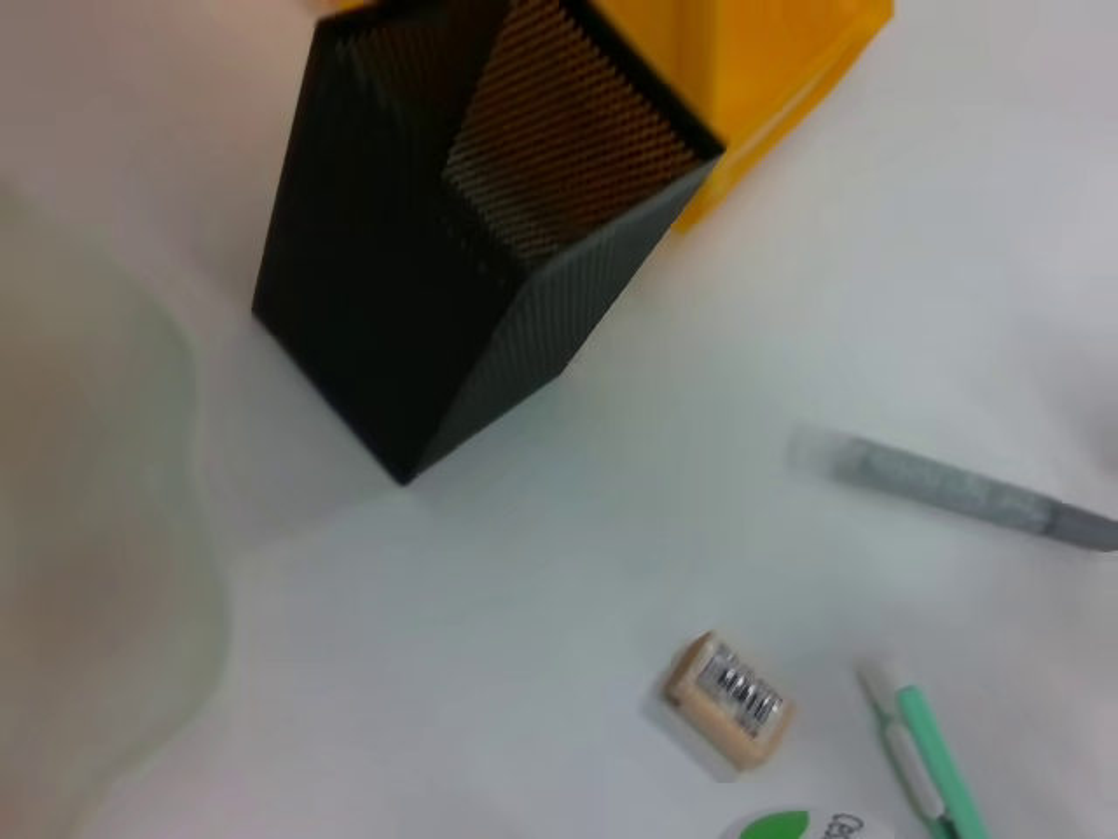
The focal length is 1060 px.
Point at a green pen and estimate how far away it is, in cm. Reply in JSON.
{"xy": [921, 759], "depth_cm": 32.3}
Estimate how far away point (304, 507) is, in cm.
29.4
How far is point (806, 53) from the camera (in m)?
0.392
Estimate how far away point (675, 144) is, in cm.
26.3
